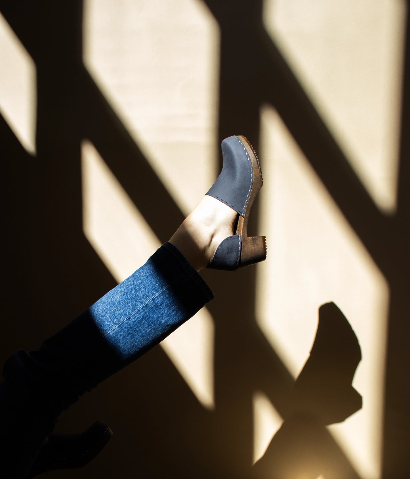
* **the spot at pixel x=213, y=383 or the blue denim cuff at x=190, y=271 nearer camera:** blue denim cuff at x=190, y=271
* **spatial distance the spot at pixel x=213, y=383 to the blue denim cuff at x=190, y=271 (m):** 0.54
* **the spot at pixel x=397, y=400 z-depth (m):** 1.43
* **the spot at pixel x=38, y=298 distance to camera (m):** 1.47
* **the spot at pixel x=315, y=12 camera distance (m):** 1.34
